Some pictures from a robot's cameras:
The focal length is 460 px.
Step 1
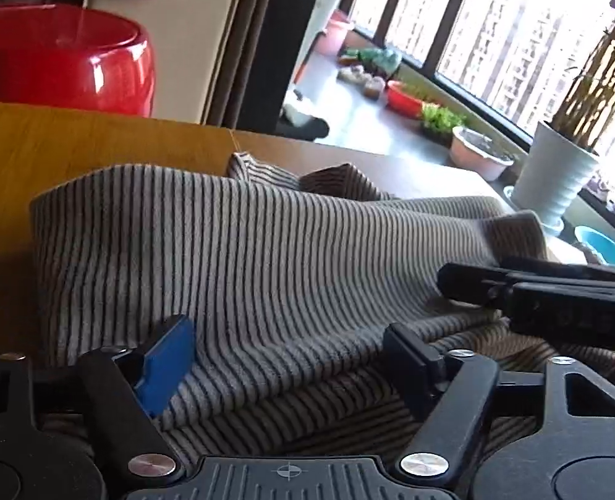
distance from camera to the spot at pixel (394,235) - 0.212 metres
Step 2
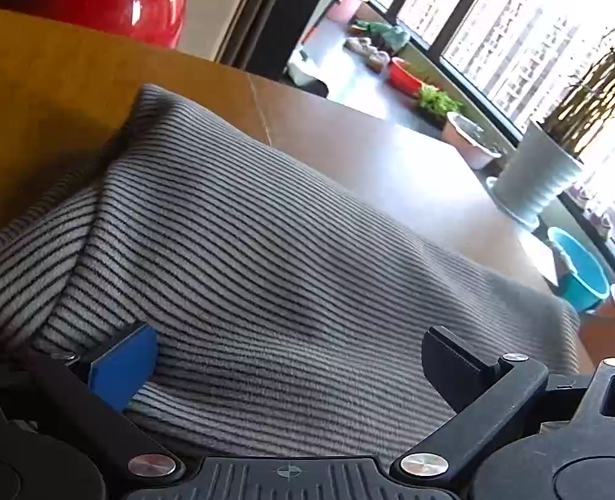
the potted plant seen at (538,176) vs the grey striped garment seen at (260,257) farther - the potted plant
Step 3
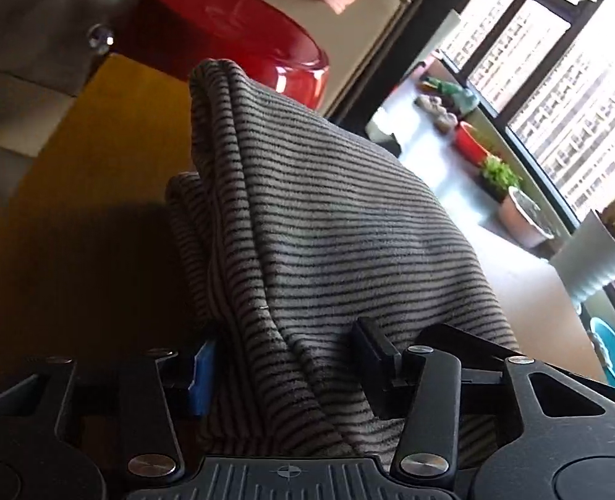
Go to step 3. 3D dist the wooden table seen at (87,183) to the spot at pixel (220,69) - 0.097 metres
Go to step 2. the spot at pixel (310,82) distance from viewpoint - 1.725 metres
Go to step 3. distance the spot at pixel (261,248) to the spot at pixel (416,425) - 0.078 metres
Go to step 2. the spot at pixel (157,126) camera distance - 0.167 metres
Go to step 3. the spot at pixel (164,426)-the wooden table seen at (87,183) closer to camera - the spot at pixel (164,426)
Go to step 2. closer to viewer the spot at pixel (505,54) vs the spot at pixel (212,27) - the spot at pixel (212,27)
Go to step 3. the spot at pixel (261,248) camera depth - 0.138 metres
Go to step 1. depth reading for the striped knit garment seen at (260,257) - 0.175 metres
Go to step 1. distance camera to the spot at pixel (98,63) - 0.347 metres
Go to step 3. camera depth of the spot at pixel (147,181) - 0.234 metres
